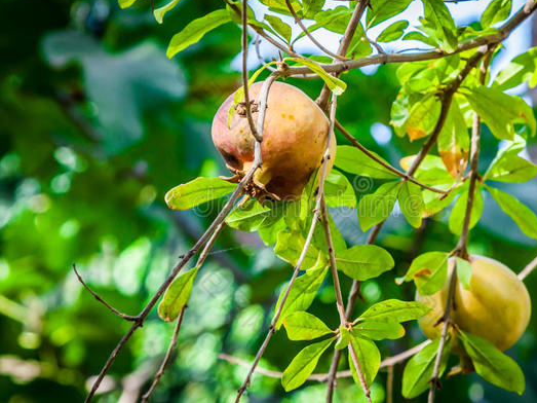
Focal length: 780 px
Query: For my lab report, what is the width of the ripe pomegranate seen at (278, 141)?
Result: 6.8 centimeters
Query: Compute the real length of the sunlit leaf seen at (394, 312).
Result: 4.5 centimeters
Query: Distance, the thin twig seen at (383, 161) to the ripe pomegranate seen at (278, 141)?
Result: 10.6 centimeters
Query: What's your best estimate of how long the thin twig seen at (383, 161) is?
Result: 7.9 centimeters
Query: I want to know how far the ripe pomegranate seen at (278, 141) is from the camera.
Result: 41.7 centimeters
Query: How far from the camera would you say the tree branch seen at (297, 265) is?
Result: 40.1 centimeters
